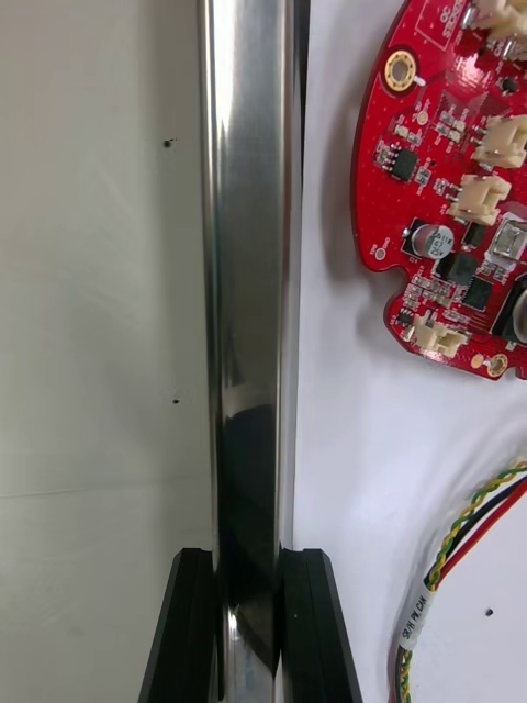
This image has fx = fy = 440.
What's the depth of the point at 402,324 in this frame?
0.115 m
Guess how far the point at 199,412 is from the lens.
0.119 m
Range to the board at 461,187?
0.107 m
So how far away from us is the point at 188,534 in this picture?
0.131 m
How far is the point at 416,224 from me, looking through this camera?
0.107 m
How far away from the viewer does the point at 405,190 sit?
0.104 m
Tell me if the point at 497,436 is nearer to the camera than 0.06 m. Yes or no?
No
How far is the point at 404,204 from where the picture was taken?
0.105 m
